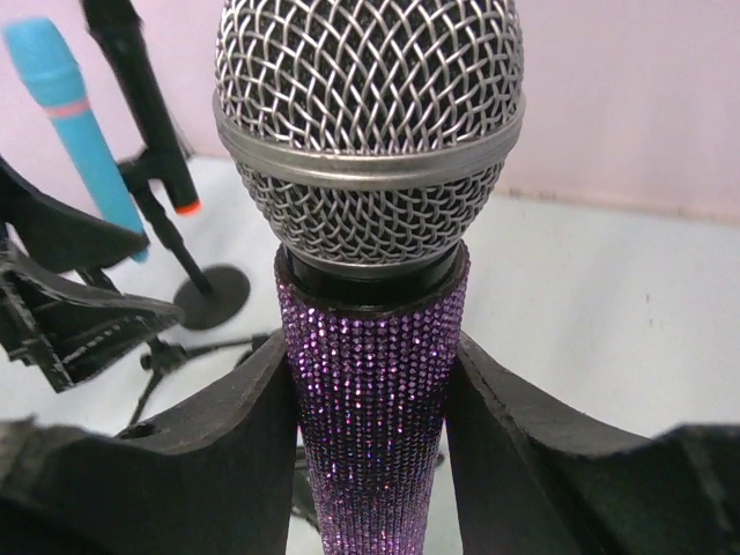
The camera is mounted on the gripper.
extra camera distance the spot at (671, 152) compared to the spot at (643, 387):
10.3 cm
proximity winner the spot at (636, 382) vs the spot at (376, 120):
The spot at (376, 120)
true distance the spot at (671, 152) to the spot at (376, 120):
63.7 cm
